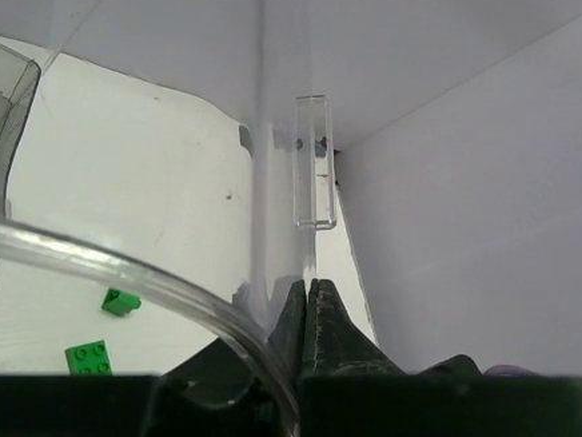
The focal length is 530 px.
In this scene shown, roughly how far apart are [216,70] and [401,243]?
38.9cm

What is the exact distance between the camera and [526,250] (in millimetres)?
686

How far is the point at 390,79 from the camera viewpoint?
2.410 ft

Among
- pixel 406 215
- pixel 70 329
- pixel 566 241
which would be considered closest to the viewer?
pixel 70 329

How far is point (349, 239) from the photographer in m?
0.81

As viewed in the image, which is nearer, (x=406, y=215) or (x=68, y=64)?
(x=68, y=64)

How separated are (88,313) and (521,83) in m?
0.62

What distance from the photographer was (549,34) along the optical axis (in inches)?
27.13

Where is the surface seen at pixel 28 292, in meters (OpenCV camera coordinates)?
(-0.220, 0.062, 0.452)

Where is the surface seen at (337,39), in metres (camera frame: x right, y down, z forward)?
(0.056, -0.214, 0.631)

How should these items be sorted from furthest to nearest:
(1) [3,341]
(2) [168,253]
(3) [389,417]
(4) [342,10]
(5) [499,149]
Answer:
(5) [499,149], (4) [342,10], (2) [168,253], (1) [3,341], (3) [389,417]

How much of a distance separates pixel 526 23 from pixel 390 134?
26.8cm

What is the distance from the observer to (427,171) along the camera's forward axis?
0.80m

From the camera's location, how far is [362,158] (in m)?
0.89

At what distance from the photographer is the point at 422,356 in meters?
0.78

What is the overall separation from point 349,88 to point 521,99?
0.788 ft

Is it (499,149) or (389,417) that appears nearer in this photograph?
(389,417)

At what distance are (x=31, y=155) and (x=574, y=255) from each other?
627mm

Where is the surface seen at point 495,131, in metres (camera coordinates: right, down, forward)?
(0.293, -0.124, 0.733)

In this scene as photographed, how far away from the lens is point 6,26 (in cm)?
50.8

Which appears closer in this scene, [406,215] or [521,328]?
[521,328]

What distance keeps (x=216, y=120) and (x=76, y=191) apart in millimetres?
214

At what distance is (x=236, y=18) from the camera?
563mm
